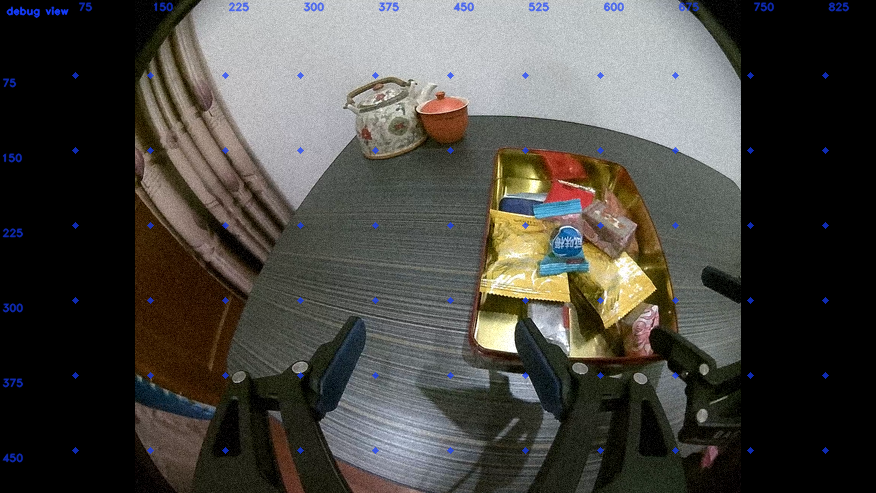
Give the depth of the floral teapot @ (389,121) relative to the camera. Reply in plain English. The floral teapot @ (389,121) lies at roughly 33.0 cm from the camera.
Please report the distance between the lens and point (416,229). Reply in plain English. The camera is separated from point (416,229) by 27.1 cm.
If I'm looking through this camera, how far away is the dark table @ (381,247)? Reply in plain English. The depth at the dark table @ (381,247) is 26.5 cm.
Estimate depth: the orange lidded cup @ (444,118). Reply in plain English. In this image, the depth of the orange lidded cup @ (444,118) is roughly 32.2 cm.
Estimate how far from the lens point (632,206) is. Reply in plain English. The distance from the camera to point (632,206) is 20.1 cm.
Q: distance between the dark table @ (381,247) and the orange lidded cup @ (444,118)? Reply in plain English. Straight-line distance, the dark table @ (381,247) to the orange lidded cup @ (444,118): 22.7 cm.
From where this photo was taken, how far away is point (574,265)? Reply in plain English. Point (574,265) has a depth from the camera of 16.4 cm.
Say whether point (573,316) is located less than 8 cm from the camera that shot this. No
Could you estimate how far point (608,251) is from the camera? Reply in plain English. The estimated depth of point (608,251) from the camera is 15.9 cm.
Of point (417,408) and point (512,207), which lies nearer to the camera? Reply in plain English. Of point (417,408) and point (512,207), the shallower in depth is point (417,408).
